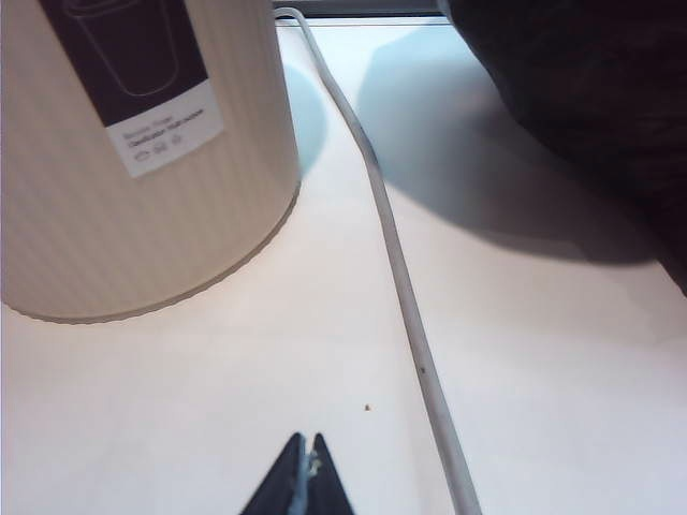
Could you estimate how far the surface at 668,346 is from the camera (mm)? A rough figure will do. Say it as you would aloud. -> One hundred ninety-two millimetres
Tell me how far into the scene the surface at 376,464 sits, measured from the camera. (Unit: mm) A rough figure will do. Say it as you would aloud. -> One hundred seventy-four millimetres
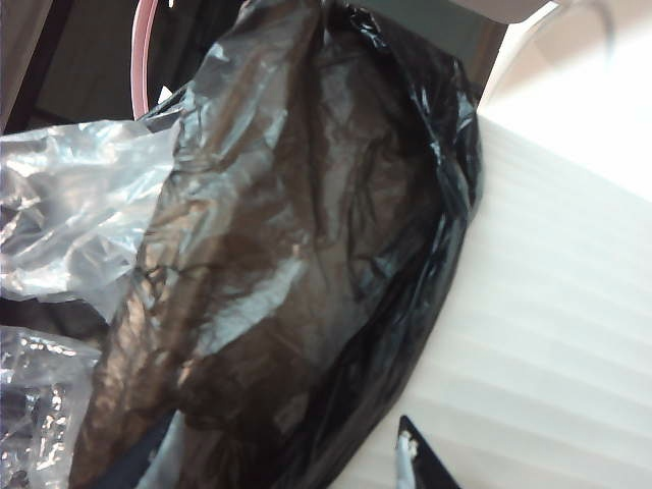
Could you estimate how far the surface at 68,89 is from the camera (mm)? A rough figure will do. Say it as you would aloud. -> Two thousand eight hundred eighty millimetres
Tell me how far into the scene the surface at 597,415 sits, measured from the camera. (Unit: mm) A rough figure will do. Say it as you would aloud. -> One hundred forty-two millimetres
